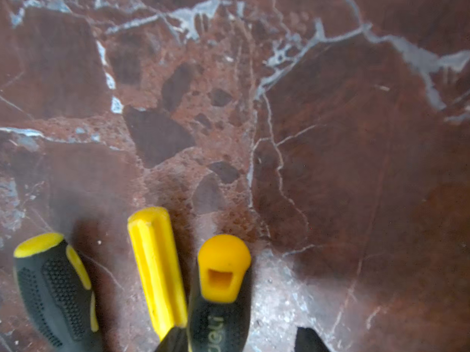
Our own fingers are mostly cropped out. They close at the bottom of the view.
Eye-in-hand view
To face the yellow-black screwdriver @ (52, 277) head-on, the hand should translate 79 mm to the left and 10 mm up.
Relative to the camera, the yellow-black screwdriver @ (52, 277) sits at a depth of 107 mm.
